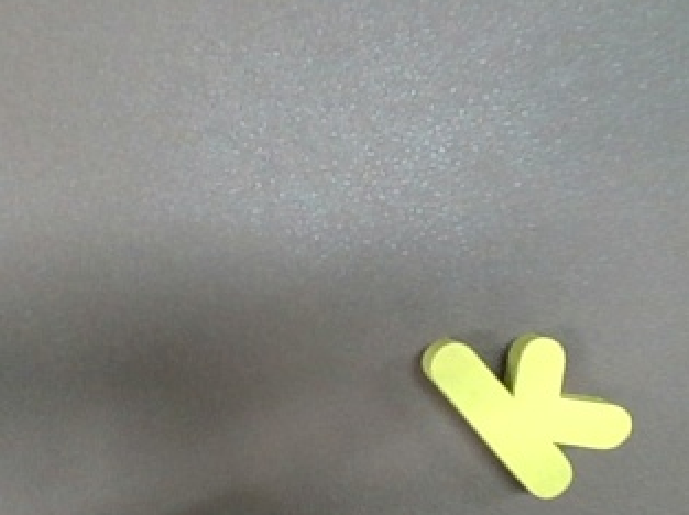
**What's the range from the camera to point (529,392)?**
15.0cm

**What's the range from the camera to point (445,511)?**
15.5cm

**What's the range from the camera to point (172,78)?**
14.9cm

